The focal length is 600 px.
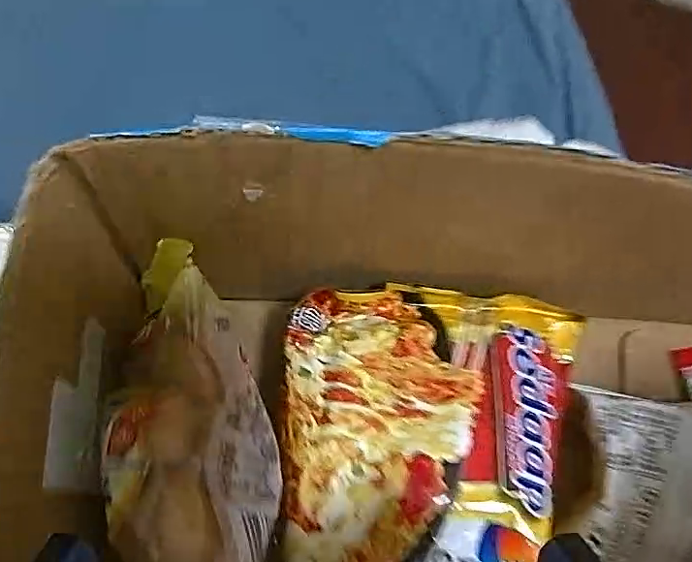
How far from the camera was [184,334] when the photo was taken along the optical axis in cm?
16.6

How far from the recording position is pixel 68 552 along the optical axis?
0.09 metres

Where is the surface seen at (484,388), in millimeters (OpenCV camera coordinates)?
(48, 36, 198)

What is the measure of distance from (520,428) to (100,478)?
0.14 meters

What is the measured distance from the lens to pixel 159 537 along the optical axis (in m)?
0.15

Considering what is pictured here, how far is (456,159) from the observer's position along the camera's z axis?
0.15 m

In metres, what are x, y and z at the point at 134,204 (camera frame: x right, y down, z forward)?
(-0.060, -0.023, 0.164)

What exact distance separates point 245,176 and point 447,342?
0.305ft

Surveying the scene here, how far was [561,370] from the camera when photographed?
0.21 m

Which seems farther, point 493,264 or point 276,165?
point 493,264

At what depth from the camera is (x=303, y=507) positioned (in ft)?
0.59

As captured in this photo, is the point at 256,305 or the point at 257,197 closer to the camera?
the point at 257,197

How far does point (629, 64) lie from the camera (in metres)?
1.37

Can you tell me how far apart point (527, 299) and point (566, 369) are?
3.0 centimetres

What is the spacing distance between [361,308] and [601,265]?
0.290ft

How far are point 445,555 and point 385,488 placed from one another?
3.0cm

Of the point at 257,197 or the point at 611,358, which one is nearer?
the point at 257,197

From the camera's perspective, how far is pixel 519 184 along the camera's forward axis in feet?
0.52

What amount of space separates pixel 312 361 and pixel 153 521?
76 millimetres

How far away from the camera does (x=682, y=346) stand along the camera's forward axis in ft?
0.82

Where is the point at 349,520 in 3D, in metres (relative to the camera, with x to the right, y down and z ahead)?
(0.002, 0.075, 0.177)
